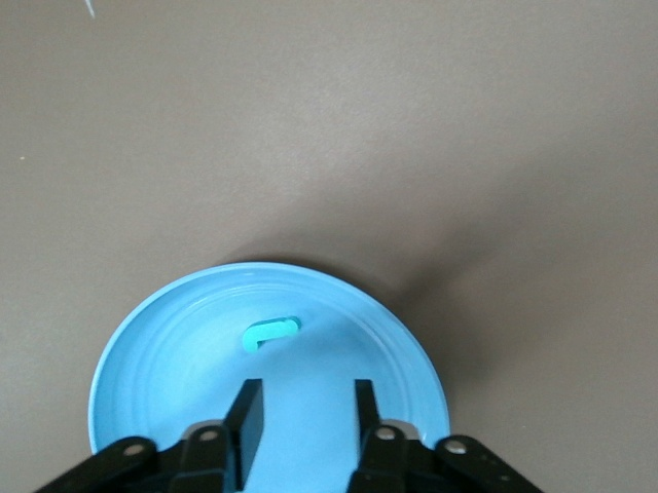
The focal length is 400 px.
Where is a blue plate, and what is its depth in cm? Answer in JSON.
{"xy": [175, 365], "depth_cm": 22.9}
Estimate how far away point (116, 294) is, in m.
0.231
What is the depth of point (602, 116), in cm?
20.3
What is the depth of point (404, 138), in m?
0.209
